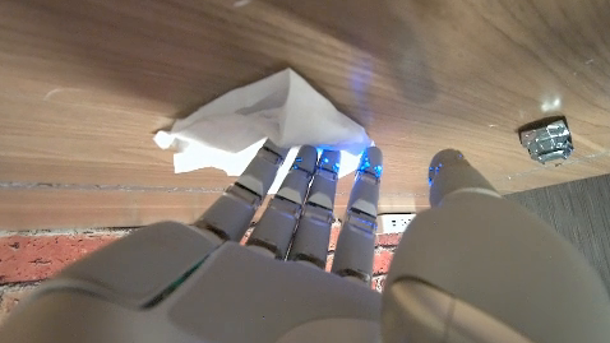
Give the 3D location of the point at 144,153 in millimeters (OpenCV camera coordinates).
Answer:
(-87, -8, 166)

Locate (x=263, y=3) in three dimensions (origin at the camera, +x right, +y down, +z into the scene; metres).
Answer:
(-0.011, -0.043, 0.084)

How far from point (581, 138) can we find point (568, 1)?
22.1 centimetres

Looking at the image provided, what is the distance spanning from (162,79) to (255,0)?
49mm

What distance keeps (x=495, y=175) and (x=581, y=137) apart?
4.44 inches

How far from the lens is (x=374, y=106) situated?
0.474 feet

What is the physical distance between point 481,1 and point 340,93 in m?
0.059

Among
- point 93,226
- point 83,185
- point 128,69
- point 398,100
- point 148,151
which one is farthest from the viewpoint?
point 93,226

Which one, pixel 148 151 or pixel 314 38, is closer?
pixel 314 38

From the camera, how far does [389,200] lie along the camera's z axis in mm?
416

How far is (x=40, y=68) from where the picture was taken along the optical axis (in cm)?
10.1

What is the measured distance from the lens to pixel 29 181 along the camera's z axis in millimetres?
184

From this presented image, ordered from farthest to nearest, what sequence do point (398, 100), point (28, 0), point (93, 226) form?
point (93, 226), point (398, 100), point (28, 0)

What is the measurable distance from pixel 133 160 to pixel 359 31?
0.143 meters

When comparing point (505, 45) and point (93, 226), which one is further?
point (93, 226)

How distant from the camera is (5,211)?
0.231 metres

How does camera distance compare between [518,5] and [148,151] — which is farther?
[148,151]

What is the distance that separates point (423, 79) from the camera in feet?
0.420

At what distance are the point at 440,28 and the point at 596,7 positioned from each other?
0.057 metres

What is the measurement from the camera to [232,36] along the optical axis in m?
0.095

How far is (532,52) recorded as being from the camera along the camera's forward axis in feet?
0.386

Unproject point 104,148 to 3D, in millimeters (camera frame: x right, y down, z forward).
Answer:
(-101, -10, 156)

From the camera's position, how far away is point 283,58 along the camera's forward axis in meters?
0.106
